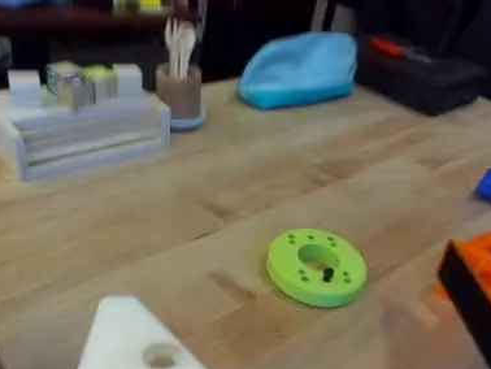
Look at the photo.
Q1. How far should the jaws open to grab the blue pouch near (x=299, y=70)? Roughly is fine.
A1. The blue pouch near (x=299, y=70): about 98 mm.

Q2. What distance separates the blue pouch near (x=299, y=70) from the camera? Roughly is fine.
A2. The depth is 727 mm.

